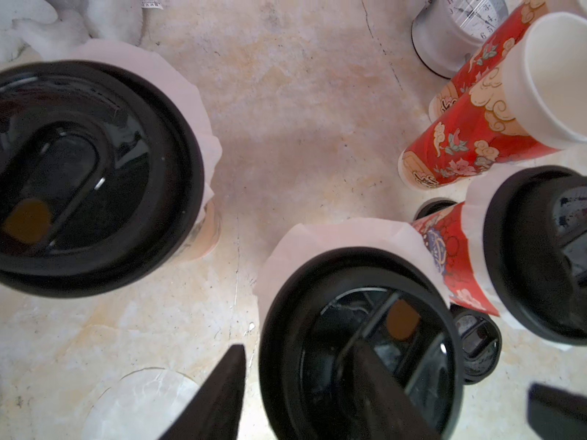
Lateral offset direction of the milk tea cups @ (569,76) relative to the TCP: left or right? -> Confirmed: right.
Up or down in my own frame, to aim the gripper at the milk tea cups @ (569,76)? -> Go up.
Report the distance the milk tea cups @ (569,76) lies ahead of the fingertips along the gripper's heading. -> Close to 5.8 in.
